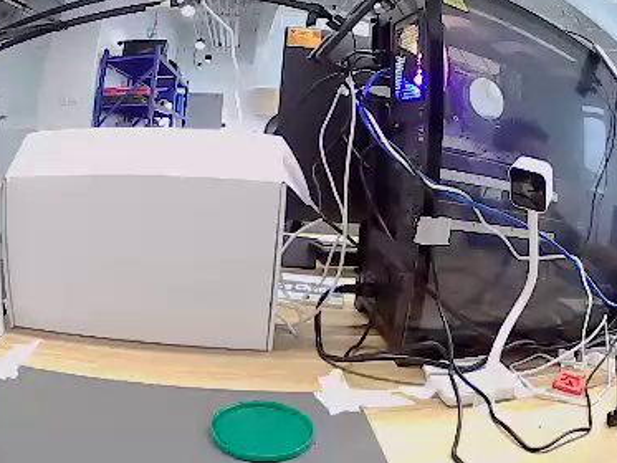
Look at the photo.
From where this photo was taken, how far away is the surface at (110,319)? In inches, please. Leave out the unit. Answer: 19.5
The surface at (205,422) vs the surface at (472,174), which is nearer the lens? Answer: surface at (205,422)
What is the true 3D distance from the surface at (394,50) to the surface at (472,174)? In inches, please. Leave out the unit. Answer: 7.6
Quick one: depth of the surface at (394,50)? In inches, please. Leave out the unit. Answer: 21.4
I need to know which of the surface at (88,76) and the surface at (105,439) is farther from the camera. Answer: surface at (88,76)
What's the depth to the surface at (157,362)? In inches, please. Leave out the unit. Answer: 18.3
Based on this photo, what's the distance between the surface at (157,362) and the surface at (205,422)? In inches, please. Leave out the unit. Answer: 4.9
